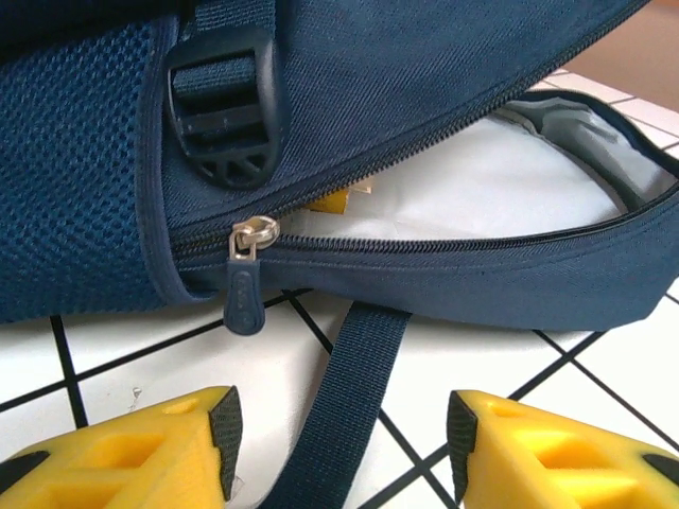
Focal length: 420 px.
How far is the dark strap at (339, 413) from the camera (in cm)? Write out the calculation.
Actual span ≈ 2.4 cm
Opposite edges: (313, 402), (373, 429)
Span in pixels = √((373 − 313)² + (429 − 402)²) = 66 px
Depth = focal length × actual span / span in pixels = 420 × 2.4 / 66 = 15.3 cm
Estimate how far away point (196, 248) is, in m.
0.14
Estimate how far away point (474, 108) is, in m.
0.13
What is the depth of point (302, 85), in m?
0.13
